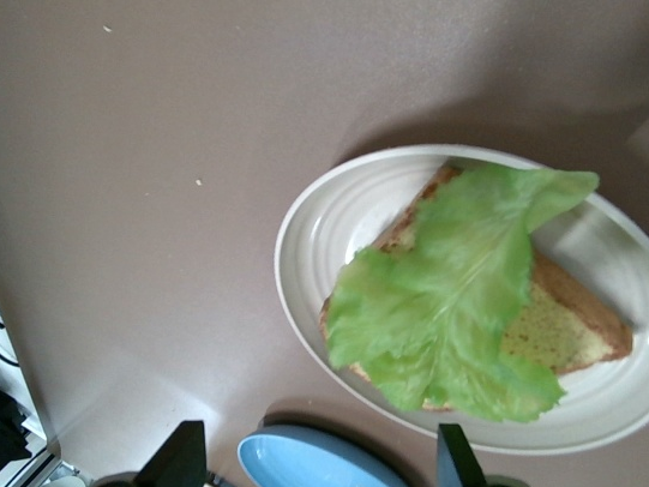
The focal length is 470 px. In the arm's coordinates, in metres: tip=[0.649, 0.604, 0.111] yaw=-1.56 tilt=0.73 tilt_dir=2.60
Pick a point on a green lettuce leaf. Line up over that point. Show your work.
Green lettuce leaf: pixel (420, 316)
Spot straight below the gripper: (377, 342)
Offset right in the picture ≈ 0.014 m
Offset up in the picture ≈ 0.013 m
Picture right, in the arm's axes = (cos(yaw), sin(yaw)) = (cos(-1.56), sin(-1.56)) = (0.011, -1.000)
Picture up, in the arm's axes = (-sin(yaw), cos(yaw)) = (1.000, 0.011)
Move = offset right × picture right + offset up × picture up = 0.014 × (0.011, -1.000) + 0.013 × (1.000, 0.011) = (0.013, -0.014) m
New position = tip + move = (0.649, 0.604) + (0.013, -0.014) = (0.662, 0.590) m
Distance to move = √(0.013² + (-0.014)²) = 0.019 m
Lined up to begin with (within 0.02 m)? 0.019 < 0.02, so yes
